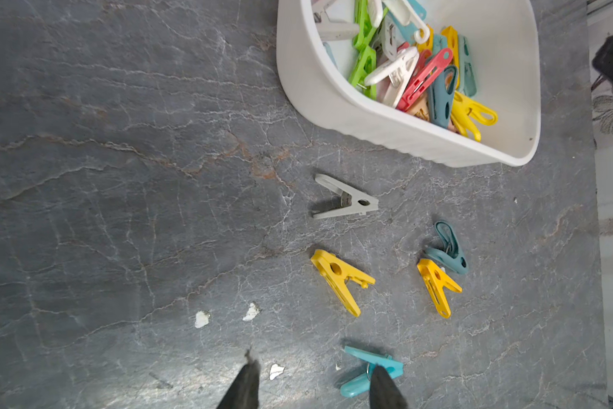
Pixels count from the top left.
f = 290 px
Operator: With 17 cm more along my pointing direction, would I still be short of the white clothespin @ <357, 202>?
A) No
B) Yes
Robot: A
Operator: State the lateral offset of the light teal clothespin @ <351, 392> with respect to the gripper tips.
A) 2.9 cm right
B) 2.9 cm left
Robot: A
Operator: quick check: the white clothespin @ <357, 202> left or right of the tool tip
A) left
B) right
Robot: B
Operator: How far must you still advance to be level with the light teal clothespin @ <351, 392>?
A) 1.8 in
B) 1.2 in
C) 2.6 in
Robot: C
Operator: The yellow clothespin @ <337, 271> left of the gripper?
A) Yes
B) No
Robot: B
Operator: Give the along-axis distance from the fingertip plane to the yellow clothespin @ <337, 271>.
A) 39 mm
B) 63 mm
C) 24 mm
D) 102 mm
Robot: D
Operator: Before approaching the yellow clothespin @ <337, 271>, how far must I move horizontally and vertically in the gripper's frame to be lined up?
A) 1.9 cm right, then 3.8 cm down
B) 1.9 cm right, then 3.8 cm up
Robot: A
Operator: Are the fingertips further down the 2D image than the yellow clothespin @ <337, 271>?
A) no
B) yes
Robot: B
